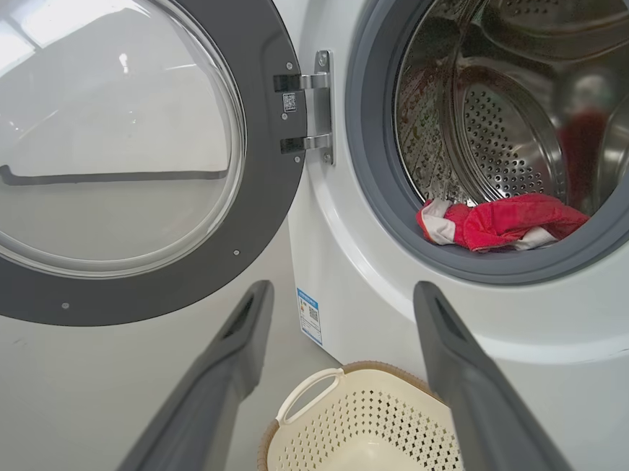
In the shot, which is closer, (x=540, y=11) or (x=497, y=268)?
(x=497, y=268)

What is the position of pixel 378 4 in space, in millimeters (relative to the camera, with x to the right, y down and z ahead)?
(64, -234, 348)

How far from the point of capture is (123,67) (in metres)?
0.345

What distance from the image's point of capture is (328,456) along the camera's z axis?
1.581ft

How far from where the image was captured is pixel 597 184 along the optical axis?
532 mm

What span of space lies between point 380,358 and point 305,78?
0.401m

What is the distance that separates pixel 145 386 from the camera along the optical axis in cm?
65.4

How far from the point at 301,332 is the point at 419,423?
0.339 metres

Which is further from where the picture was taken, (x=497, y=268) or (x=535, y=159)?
(x=535, y=159)

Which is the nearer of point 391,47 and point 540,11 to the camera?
point 391,47

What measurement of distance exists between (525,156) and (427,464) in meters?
0.526

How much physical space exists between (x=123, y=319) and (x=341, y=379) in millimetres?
291

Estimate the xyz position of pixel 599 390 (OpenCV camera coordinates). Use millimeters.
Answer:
(243, 133, 284)

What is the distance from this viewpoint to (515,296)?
1.115 ft

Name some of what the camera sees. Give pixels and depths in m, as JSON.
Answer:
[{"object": "basket", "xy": [368, 421], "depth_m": 0.504}, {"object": "clothes", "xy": [498, 223], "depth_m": 0.388}, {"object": "door", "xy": [71, 140], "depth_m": 0.357}, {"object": "steel drum", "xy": [505, 140], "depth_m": 0.619}]

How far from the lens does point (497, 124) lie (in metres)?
0.616

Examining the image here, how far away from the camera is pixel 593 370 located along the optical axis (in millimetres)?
283

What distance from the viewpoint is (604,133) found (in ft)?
1.662
